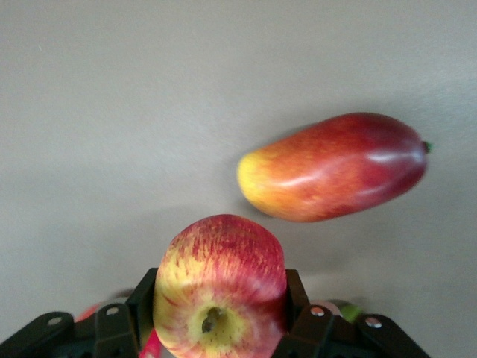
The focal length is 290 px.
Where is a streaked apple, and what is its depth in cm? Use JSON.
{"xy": [220, 287], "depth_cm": 11.8}
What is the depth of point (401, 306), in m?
0.23
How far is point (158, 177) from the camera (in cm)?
24.8
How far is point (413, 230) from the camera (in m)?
0.22
